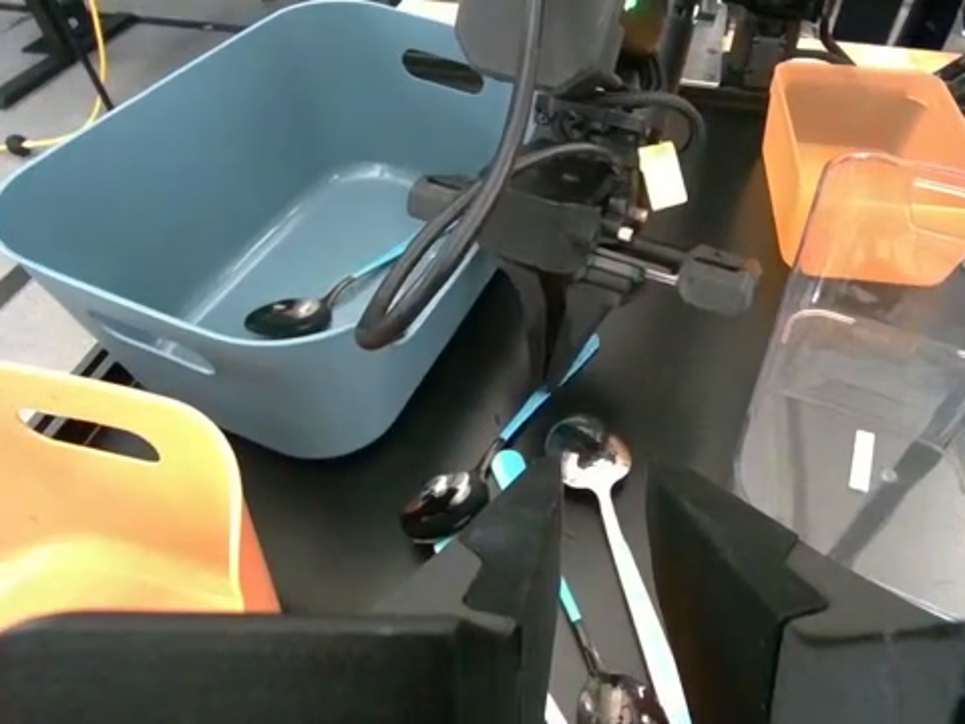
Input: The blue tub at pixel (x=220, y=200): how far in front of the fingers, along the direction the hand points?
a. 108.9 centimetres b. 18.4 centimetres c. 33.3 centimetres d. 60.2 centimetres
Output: c.
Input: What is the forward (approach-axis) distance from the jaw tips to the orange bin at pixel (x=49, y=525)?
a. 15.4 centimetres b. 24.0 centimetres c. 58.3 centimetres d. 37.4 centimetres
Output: a.
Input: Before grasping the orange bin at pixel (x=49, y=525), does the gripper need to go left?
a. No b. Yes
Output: b.
